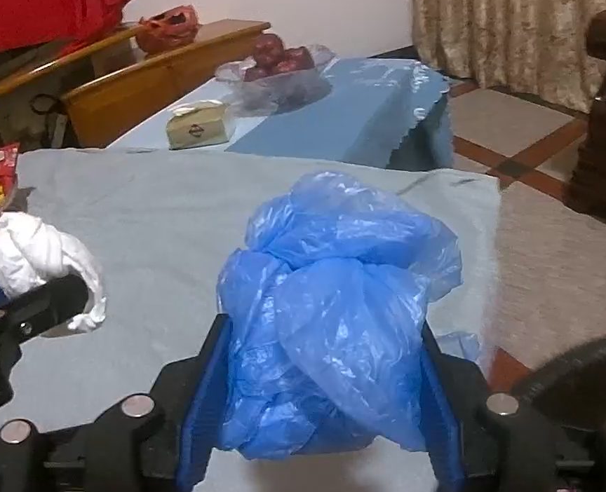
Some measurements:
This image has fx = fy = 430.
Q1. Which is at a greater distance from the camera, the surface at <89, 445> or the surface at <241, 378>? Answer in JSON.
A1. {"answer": "surface at <241, 378>"}

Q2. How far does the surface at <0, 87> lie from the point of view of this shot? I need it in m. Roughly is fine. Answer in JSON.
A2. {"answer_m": 1.05}

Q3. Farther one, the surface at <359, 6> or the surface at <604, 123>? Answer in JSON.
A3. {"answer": "surface at <359, 6>"}

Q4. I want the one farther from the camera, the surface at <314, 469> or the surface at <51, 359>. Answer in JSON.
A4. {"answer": "surface at <51, 359>"}

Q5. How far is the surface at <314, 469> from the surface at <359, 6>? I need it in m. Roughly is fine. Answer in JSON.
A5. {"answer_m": 2.40}

